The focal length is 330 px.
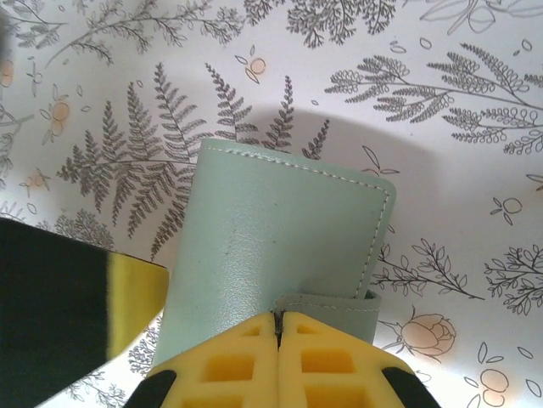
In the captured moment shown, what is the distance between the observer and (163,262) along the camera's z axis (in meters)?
0.168

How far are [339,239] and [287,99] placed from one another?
72mm

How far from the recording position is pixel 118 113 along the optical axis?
0.181 meters

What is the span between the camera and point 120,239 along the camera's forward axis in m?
0.177

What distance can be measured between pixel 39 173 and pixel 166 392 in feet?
0.641

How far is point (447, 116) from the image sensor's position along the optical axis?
0.421ft

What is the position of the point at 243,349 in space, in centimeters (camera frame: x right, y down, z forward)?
(-0.7, 3.1, 7.1)

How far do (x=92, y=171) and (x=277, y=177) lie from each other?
0.129 m

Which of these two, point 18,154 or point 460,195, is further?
point 18,154

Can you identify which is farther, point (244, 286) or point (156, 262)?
point (156, 262)

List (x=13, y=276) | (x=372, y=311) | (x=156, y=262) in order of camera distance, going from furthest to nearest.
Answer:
(x=156, y=262) → (x=372, y=311) → (x=13, y=276)

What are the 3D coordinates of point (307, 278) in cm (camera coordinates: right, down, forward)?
(1.1, 2.5, 11.1)

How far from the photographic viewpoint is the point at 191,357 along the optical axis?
0.068m

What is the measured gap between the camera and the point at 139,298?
4.71 inches

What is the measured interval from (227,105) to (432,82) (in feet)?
0.295

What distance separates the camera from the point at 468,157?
0.411ft

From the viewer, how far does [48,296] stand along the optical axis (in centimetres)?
9.7
